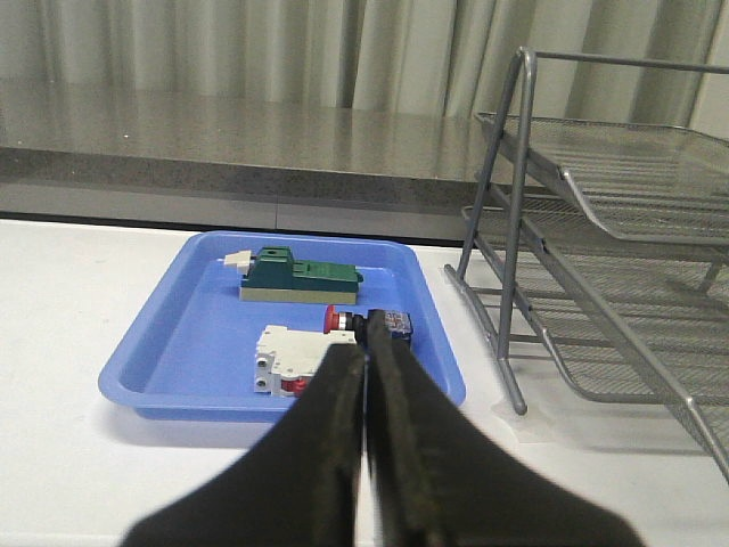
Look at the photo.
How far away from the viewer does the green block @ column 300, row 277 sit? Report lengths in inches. 22.3
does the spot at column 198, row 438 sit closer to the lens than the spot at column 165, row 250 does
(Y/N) Y
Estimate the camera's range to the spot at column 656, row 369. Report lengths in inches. 11.3
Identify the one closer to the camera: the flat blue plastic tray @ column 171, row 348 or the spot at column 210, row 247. flat blue plastic tray @ column 171, row 348
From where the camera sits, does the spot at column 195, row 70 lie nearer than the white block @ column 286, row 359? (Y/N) N
